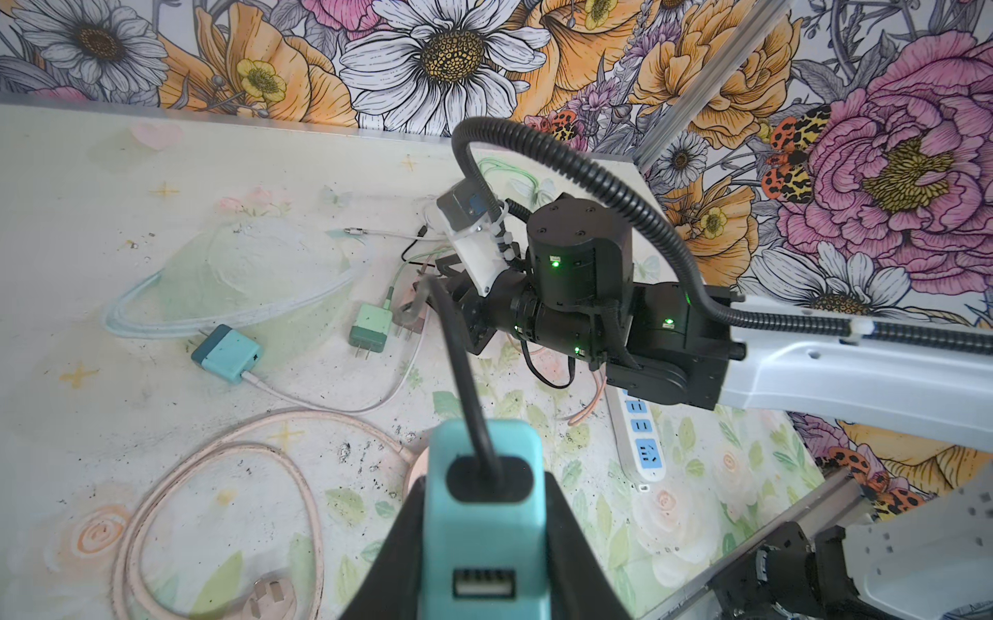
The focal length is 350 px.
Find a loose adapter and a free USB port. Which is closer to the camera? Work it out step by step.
Loose adapter: pixel (228, 353), depth ≈ 34.7 cm
Free USB port: pixel (484, 583), depth ≈ 7.0 cm
Comparison: 7.0 < 34.7
Closer to the camera: free USB port
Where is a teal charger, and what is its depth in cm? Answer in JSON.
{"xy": [484, 541], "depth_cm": 7.0}
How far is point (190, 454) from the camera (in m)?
0.321
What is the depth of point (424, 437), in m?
0.399
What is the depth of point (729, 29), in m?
0.685
